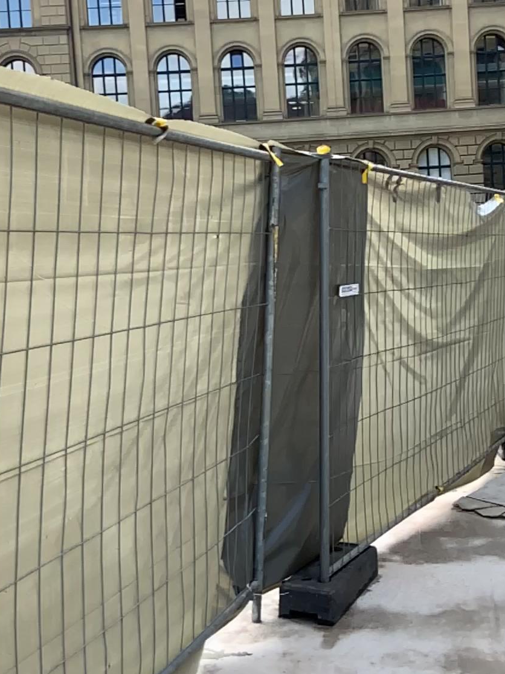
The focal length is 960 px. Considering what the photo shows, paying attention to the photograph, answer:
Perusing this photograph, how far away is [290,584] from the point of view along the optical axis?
14.0 feet

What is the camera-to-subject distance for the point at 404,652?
3775mm

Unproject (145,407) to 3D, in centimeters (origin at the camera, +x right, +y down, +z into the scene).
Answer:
(-34, 22, 311)

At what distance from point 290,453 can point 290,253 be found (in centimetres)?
87

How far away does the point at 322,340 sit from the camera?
4280 mm

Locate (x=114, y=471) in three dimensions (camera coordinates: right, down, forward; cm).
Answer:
(-41, 40, 293)

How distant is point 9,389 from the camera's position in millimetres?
2384

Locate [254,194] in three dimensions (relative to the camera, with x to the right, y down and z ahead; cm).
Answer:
(1, -56, 380)

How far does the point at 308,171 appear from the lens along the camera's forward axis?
13.2 ft

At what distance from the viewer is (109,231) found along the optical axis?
2767mm

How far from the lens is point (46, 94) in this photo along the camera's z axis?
236 centimetres

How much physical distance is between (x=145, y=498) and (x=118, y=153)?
1.12 meters

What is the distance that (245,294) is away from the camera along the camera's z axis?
388cm

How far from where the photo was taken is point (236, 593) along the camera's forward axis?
13.2 feet
